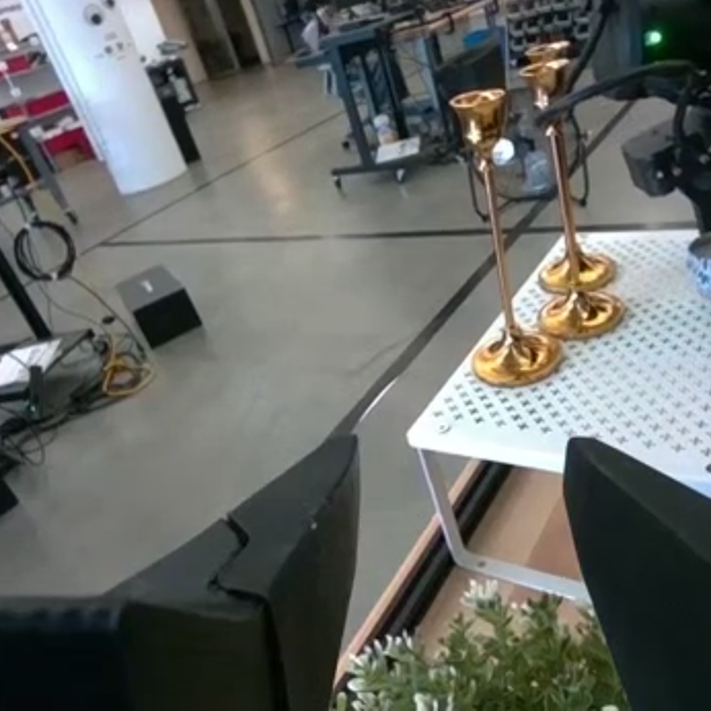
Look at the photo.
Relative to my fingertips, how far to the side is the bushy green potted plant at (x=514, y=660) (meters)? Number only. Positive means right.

0.035

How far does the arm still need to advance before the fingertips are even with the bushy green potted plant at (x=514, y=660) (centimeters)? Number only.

11.8

